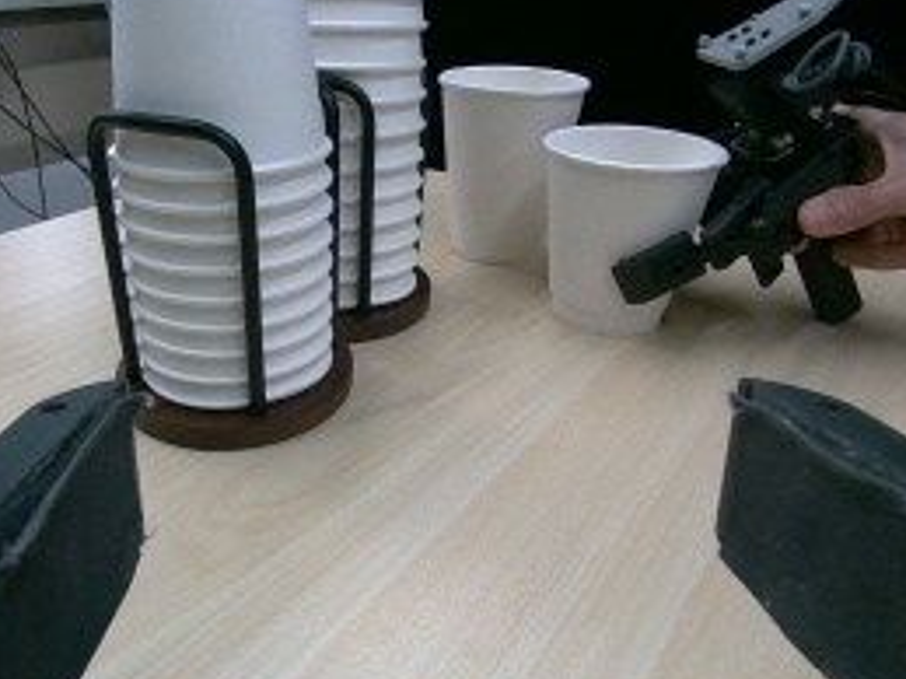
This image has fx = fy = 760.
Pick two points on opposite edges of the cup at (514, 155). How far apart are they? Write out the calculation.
Actual size ≈ 11.6 cm
Opposite edges: (514, 68), (514, 260)
Size in the image = 260 − 68 = 192 px
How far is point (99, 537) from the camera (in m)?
0.084
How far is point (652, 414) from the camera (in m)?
0.330
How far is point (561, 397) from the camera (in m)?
0.343
